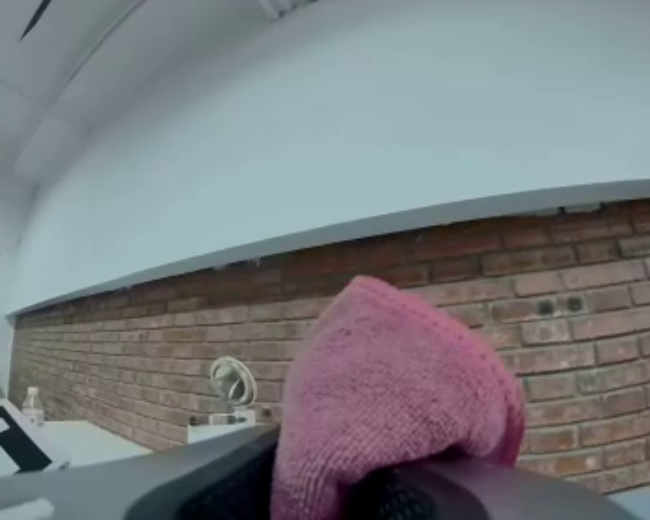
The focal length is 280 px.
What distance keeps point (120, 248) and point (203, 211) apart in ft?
1.792

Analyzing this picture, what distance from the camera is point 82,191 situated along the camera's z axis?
5.304ft

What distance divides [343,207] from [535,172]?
17.29 inches

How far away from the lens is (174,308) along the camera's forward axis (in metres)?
0.993

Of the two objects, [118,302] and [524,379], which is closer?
[524,379]

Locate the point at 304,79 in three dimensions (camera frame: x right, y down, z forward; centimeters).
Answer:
(-7.1, -66.1, 94.2)

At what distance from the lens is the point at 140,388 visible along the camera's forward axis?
93.5cm

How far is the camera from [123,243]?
1075 millimetres

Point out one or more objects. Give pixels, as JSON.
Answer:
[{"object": "crumpled pink cloth", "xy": [365, 416]}]

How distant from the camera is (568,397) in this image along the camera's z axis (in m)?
0.445

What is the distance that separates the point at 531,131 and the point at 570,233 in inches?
10.22

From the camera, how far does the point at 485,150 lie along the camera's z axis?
1.910 feet

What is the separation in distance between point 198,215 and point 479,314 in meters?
0.882

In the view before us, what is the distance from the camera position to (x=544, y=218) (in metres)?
0.596

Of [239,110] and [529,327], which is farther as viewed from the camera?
[239,110]

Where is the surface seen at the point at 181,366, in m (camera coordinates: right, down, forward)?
(-0.511, 0.371, 0.882)

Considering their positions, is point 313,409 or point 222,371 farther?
point 222,371

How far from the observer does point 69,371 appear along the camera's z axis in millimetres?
1244
